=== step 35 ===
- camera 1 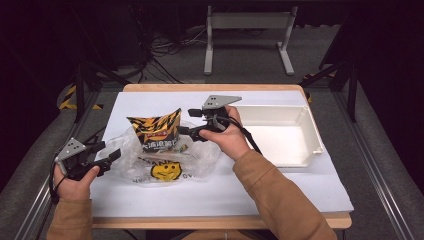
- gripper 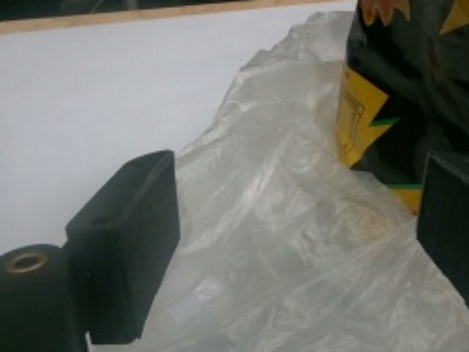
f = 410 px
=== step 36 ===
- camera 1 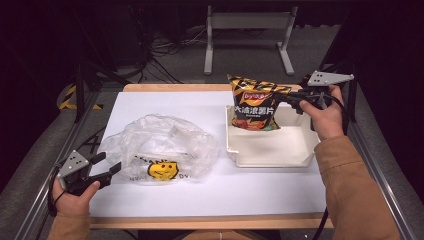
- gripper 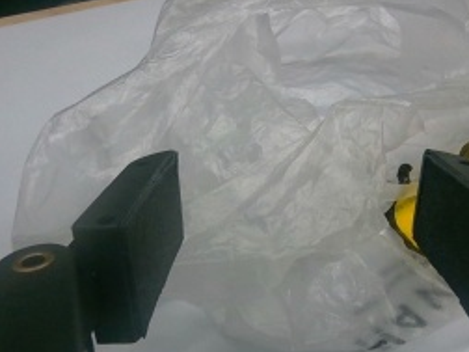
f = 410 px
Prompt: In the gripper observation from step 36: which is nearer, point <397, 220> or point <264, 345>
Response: point <264, 345>

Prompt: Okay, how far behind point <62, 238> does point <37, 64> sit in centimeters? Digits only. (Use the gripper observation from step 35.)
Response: 12.1

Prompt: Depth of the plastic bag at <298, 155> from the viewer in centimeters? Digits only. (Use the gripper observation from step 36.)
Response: 13.2

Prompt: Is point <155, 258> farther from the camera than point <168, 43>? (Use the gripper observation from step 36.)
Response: no

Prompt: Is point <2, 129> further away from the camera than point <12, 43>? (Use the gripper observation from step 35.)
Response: no

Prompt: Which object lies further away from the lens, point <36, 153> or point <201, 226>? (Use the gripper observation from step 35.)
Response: point <36, 153>

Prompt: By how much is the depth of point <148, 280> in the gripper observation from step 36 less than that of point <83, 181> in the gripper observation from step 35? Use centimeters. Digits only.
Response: 16.2

